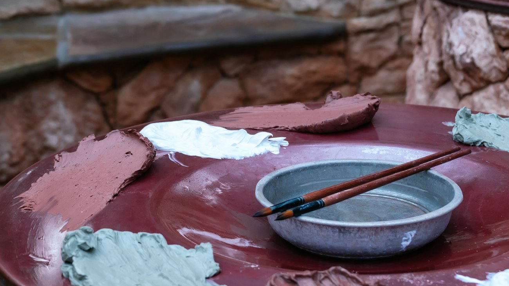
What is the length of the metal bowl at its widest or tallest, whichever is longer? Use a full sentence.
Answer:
The physical length of the metal bowl comes to roughly 19.6 centimeters.
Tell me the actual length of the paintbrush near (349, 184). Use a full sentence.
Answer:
The span of the paintbrush near (349, 184) along its longest direction is 20.5 centimeters.
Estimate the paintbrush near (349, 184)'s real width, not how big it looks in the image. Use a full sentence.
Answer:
The paintbrush near (349, 184) is approximately 0.8 centimeters in width.
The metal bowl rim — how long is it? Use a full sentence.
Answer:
Measured along its longest side, the metal bowl rim is about 18.8 centimeters.
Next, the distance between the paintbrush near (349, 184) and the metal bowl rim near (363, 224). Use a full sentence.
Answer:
The direct distance between the paintbrush near (349, 184) and the metal bowl rim near (363, 224) works out to 8.2 centimeters.
